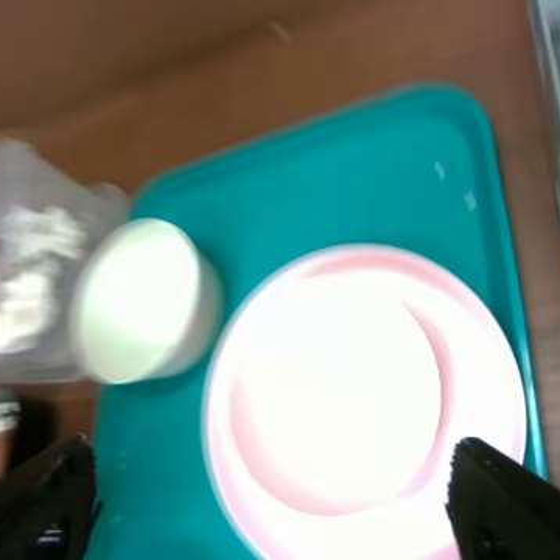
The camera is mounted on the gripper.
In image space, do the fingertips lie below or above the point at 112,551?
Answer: above
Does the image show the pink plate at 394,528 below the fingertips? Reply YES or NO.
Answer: YES
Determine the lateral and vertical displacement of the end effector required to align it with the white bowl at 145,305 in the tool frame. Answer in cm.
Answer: left by 9.5 centimetres, then down by 10.3 centimetres
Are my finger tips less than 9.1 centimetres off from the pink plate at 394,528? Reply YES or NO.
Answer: NO
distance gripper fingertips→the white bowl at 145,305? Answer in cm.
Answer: 29.5 centimetres
